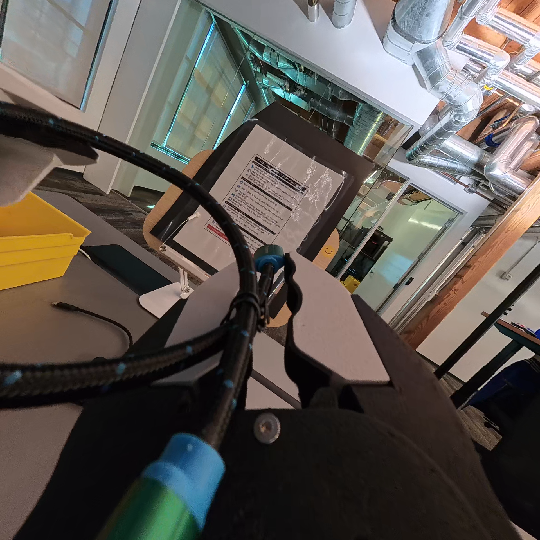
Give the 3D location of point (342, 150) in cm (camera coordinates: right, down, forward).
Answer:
(16.7, -27.4, 52.1)

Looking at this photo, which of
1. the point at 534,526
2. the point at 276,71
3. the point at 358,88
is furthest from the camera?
the point at 276,71

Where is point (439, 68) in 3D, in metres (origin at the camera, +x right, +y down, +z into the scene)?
(1.480, -1.763, 1.982)

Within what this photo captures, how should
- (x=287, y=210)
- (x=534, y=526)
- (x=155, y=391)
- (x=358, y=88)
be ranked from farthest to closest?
1. (x=358, y=88)
2. (x=534, y=526)
3. (x=287, y=210)
4. (x=155, y=391)

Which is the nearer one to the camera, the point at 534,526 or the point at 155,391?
the point at 155,391

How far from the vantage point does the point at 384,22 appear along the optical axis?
7.138ft

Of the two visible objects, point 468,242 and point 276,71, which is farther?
point 468,242

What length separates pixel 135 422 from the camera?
0.06 meters

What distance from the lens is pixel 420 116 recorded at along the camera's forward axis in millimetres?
2251

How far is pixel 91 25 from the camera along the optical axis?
228.0 cm

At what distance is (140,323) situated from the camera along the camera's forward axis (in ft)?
1.39

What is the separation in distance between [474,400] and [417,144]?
9.248ft

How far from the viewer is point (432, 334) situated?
434.9cm

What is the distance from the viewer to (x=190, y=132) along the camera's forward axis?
4.33 meters

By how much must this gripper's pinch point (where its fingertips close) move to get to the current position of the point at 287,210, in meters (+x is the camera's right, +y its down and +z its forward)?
(0.034, -0.108, 0.290)

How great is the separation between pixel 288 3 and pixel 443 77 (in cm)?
171.0

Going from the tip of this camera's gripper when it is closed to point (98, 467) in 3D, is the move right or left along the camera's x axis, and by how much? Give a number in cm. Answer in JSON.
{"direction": "left", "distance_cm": 3.4}

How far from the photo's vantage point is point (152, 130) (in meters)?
3.04

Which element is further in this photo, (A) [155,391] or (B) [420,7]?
(B) [420,7]

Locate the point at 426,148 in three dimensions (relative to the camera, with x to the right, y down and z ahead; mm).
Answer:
(1839, -1430, 2657)

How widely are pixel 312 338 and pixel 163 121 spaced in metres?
4.65

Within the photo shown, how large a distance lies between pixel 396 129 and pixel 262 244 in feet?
11.41

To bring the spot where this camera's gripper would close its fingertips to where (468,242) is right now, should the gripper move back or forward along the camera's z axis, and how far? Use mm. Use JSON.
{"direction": "forward", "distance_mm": 3789}

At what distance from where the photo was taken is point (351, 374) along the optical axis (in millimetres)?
65

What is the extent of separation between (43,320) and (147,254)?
0.34 metres

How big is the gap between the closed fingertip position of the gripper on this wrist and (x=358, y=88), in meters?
3.00

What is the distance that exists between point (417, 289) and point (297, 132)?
4.15 metres
